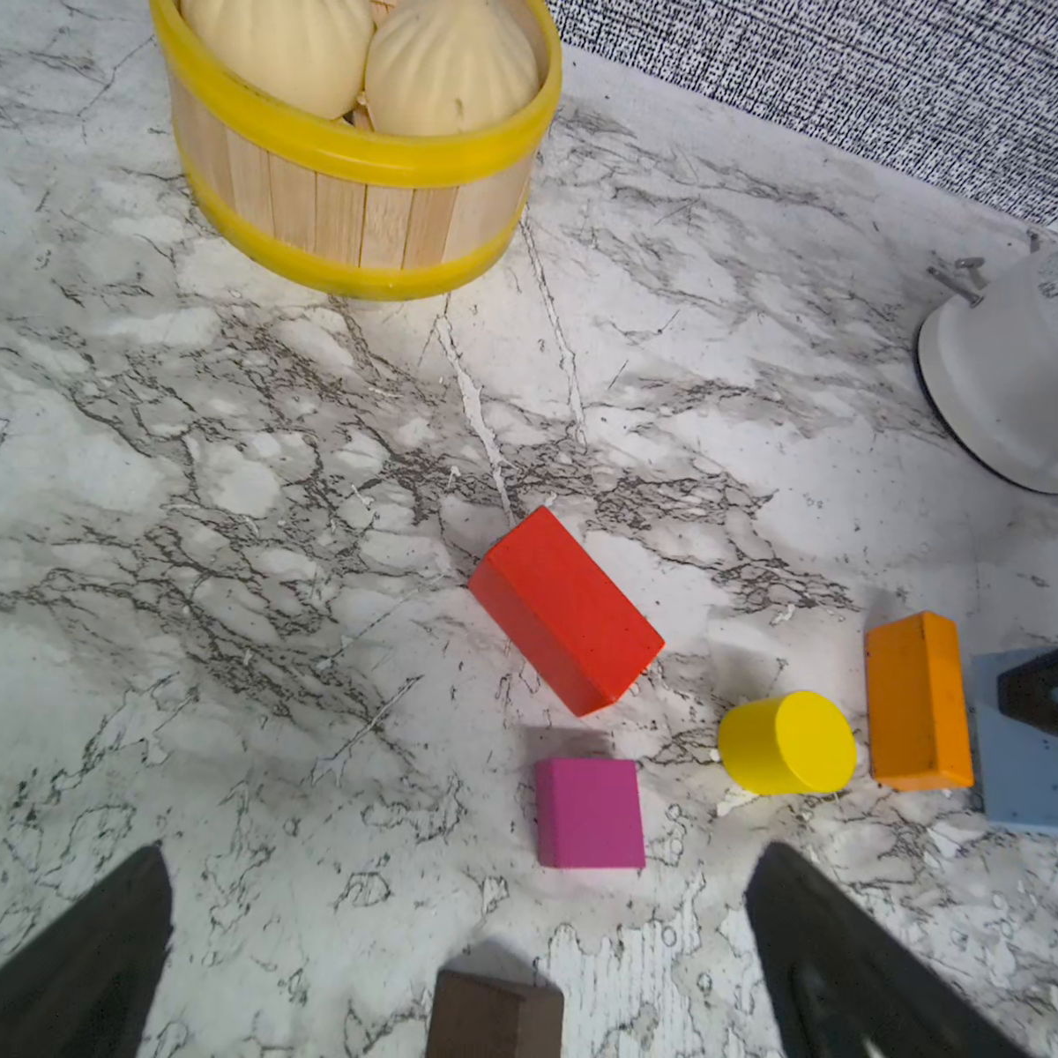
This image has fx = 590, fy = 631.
Q: distance camera the red brick located at <576, 626>
No need to be exact.
A: 191 millimeters.
Q: Depth check: which is nearer the camera, the narrow orange block located at <917, 703> or the brown block located at <494, 1019>?
A: The brown block.
Q: Would you mind estimating how wide the red brick located at <576, 626> is? No need to be exact.
A: 37 millimeters.
